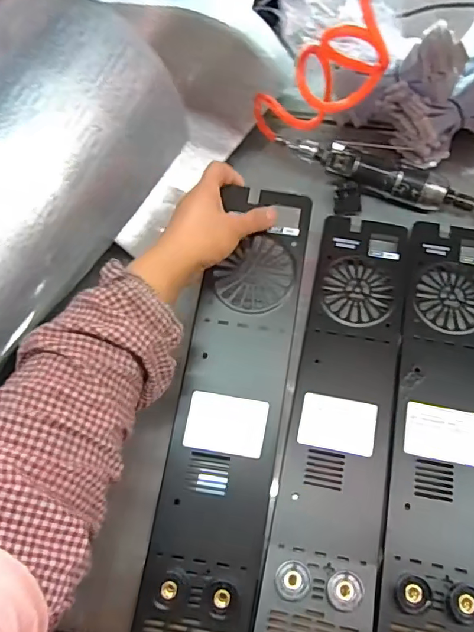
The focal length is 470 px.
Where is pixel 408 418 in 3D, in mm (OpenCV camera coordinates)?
(167, 100, 444)

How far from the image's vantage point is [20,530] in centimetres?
28.3

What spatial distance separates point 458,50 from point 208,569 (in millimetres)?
608

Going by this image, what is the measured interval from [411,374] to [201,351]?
211mm

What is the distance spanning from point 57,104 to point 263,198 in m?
0.199

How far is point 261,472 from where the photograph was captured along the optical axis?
41.3 cm

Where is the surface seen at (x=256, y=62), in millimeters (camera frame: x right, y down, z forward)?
(26, -311, 605)

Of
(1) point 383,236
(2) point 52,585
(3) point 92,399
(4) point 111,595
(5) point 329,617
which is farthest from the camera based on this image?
(1) point 383,236

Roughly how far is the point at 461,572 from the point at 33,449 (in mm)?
355

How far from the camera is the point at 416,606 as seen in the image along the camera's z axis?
372 millimetres

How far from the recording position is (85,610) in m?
0.409

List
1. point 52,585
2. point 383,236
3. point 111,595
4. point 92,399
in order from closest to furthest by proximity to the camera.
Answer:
point 52,585 < point 92,399 < point 111,595 < point 383,236

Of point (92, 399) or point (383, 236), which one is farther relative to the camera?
point (383, 236)

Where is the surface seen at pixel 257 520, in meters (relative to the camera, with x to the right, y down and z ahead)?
(0.019, 0.180, 0.406)

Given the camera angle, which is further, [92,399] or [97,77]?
[97,77]

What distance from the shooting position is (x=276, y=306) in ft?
1.497

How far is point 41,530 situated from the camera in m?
0.289

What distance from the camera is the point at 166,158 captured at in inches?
20.94

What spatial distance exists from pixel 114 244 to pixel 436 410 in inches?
14.92

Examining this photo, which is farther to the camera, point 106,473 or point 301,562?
point 301,562

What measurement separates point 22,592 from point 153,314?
0.199m

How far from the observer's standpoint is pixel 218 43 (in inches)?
23.56

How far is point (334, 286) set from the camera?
1.681ft
